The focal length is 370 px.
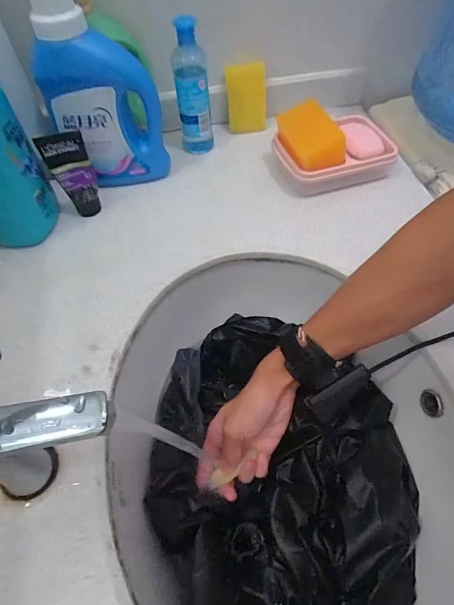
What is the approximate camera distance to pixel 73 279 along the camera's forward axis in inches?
18.12

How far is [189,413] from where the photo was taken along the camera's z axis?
1.519ft

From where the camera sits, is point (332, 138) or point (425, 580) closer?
point (425, 580)

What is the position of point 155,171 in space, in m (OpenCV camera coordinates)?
(-0.104, -0.190, 0.554)

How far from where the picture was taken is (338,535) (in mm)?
346

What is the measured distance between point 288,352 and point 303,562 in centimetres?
23.3

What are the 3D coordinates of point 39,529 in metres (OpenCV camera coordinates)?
(-0.154, 0.187, 0.293)

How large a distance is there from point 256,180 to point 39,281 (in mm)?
333

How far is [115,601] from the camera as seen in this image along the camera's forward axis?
0.259m

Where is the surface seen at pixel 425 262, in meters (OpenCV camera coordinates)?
(0.155, -0.031, 0.289)

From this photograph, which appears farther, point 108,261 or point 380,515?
point 108,261

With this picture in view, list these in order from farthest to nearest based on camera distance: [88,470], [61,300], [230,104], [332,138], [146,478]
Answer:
[230,104] > [332,138] > [61,300] > [146,478] > [88,470]

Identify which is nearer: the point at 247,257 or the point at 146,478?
the point at 146,478

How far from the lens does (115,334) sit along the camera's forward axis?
40.2 cm

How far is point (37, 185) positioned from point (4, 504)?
355 millimetres

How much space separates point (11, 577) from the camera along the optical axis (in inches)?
10.75

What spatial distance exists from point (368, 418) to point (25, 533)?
33.7 centimetres

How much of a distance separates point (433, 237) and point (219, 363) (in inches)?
11.69

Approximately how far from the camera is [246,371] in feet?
1.597

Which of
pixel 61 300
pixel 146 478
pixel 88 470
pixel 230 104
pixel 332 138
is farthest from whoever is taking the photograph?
pixel 230 104

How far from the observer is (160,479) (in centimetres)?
39.0

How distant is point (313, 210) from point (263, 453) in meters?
0.324

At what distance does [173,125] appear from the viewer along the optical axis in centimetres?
65.0
